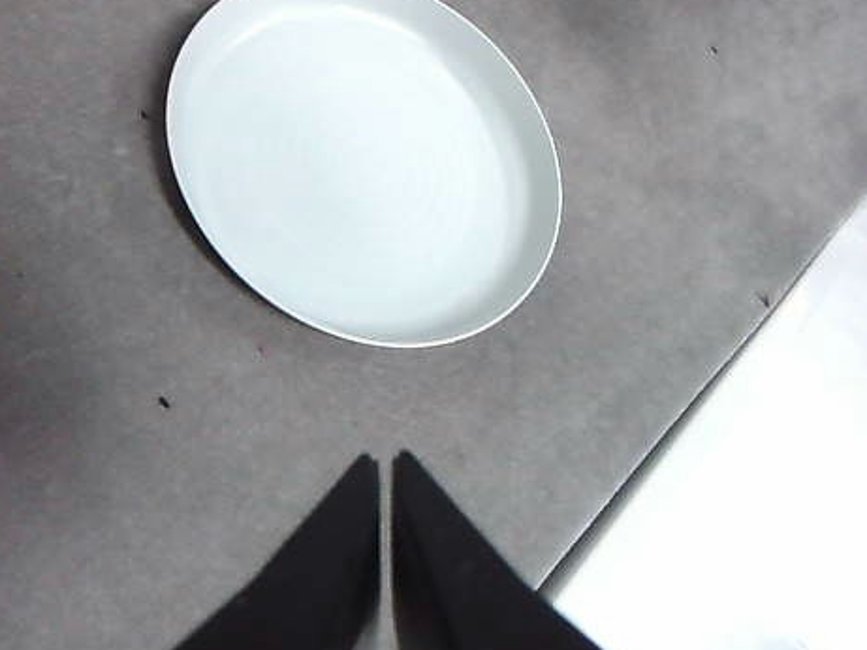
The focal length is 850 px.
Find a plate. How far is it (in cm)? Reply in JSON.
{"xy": [365, 168], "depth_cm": 38.9}
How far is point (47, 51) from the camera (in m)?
0.353
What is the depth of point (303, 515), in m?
0.326
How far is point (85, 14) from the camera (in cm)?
36.6
